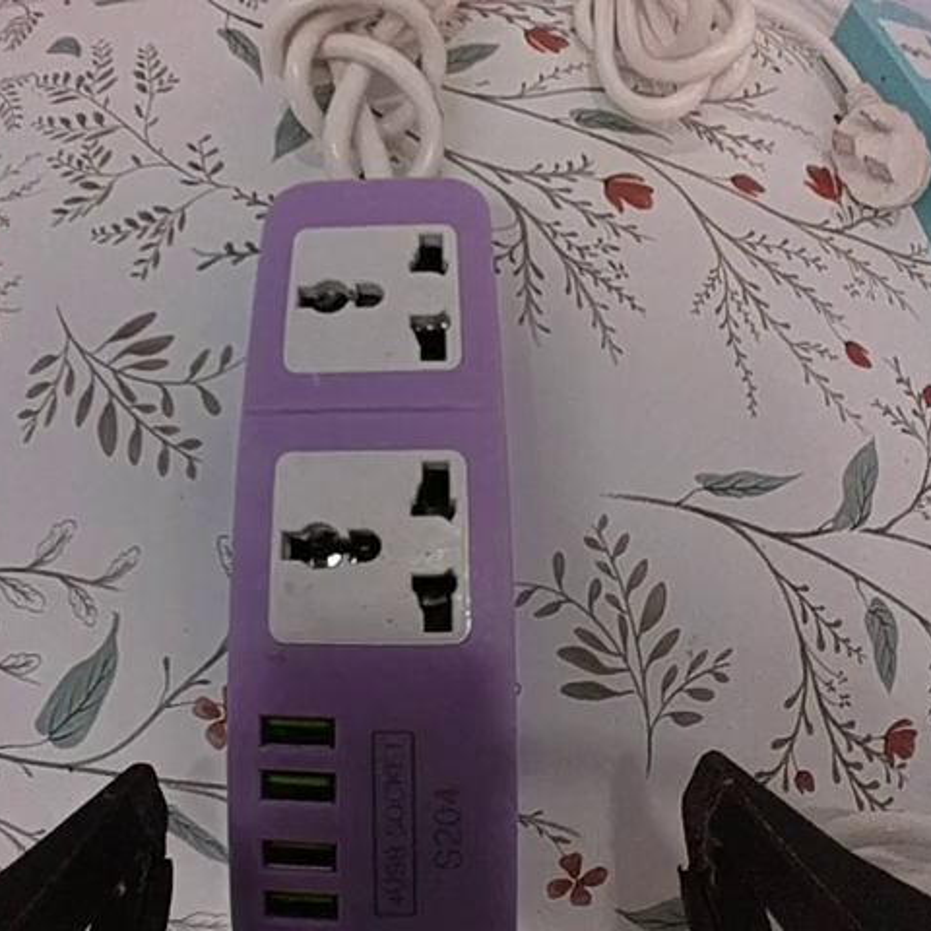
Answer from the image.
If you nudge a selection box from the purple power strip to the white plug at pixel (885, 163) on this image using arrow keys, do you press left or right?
Right.
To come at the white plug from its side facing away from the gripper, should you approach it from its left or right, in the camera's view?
Right.
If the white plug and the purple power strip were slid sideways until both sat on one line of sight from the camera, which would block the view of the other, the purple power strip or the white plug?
The purple power strip.
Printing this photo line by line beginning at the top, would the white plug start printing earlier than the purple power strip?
Yes.
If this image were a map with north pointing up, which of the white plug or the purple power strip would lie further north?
The white plug.
